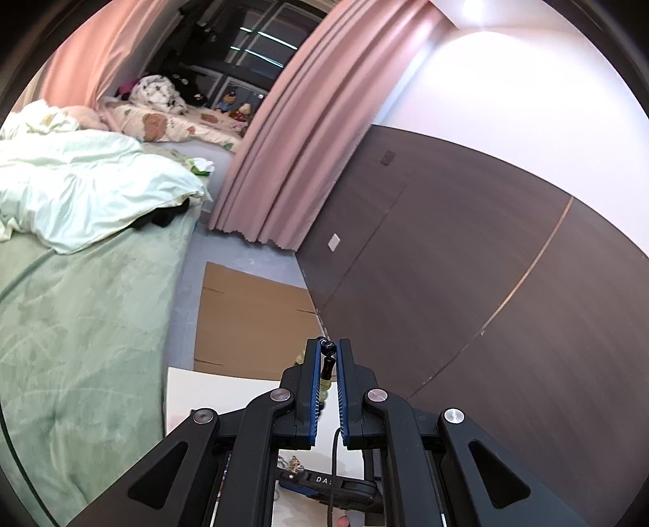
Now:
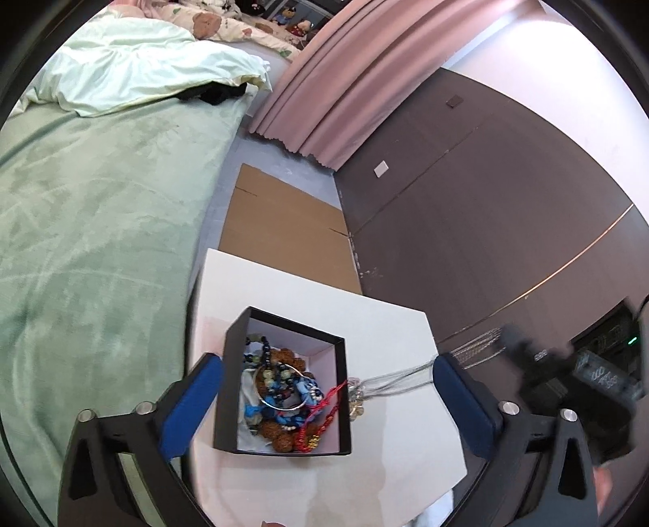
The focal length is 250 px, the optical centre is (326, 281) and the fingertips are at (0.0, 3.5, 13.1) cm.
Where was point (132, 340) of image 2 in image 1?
[127, 432]
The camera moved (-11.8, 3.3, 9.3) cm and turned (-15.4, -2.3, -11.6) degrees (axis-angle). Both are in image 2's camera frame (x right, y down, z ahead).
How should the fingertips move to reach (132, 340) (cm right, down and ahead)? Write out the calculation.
Match in image 1: (127, 432)
Lens distortion: too large to triangulate
Estimated depth ~ 16.5 cm
Right of the camera ~ -16.8 cm
Down from the camera ~ 5.1 cm
Offset = (right, down, depth) - fingertips = (-16.8, 5.1, 16.5) - (0.0, 3.5, 13.1) = (-16.8, 1.6, 3.4) cm
Between the fingers? no
